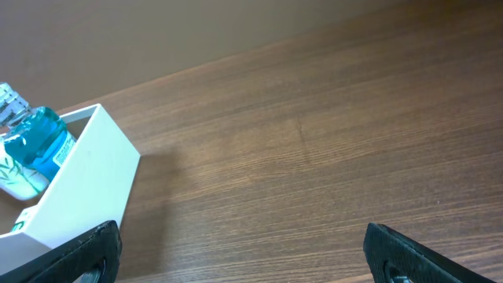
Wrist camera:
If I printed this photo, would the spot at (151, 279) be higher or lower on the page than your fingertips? Lower
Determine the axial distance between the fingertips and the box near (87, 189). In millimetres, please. Roughly 151 millimetres
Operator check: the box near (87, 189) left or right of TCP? Left
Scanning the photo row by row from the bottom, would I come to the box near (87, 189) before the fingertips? No
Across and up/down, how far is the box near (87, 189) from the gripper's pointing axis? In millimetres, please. Left by 173 millimetres and down by 88 millimetres
